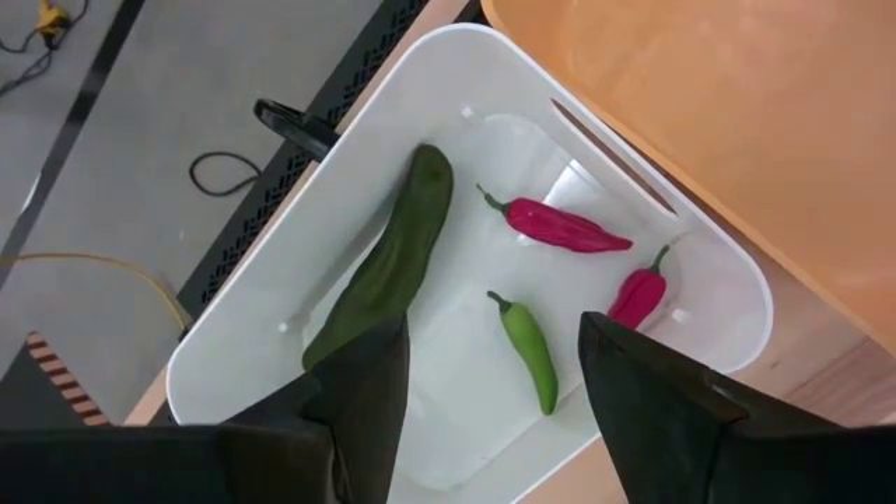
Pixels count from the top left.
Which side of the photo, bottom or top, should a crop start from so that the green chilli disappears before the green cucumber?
bottom
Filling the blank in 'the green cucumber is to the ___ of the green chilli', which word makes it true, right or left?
left
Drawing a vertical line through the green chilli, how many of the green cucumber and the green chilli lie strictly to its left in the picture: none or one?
one
